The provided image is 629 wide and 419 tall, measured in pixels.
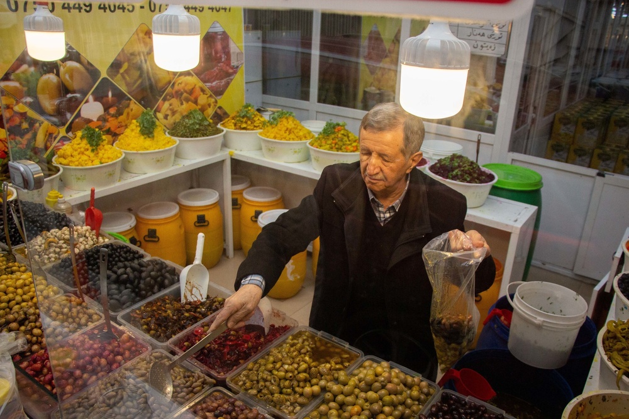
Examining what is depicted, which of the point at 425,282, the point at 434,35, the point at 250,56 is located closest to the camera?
the point at 434,35

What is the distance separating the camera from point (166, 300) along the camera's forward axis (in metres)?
1.69

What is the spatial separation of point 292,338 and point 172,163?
5.01 feet

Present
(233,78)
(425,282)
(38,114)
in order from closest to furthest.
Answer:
(38,114) < (425,282) < (233,78)

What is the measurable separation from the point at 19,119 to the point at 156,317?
28.7 inches

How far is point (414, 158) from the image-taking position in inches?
60.5

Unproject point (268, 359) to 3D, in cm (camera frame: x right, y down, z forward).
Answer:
(-14, 45, 145)

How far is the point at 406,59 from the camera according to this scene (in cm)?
101

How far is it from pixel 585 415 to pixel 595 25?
2.03 meters

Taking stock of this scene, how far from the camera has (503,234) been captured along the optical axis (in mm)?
2666

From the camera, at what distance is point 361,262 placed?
5.40 feet

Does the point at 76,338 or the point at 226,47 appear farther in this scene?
the point at 226,47

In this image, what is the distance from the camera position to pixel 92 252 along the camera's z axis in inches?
64.3

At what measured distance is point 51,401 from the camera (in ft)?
4.54

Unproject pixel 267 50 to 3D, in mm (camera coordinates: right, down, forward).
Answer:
(-186, -625, 1882)

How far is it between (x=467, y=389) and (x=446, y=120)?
90 centimetres

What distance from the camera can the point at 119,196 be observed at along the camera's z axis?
2.63m

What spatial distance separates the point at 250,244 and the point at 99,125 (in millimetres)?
1286

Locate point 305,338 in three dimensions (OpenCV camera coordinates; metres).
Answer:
(-0.03, 0.41, 1.53)

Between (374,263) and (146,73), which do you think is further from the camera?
(146,73)

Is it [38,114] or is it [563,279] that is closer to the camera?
[38,114]

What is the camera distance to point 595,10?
6.97 feet

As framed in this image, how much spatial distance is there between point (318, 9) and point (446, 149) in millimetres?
2062
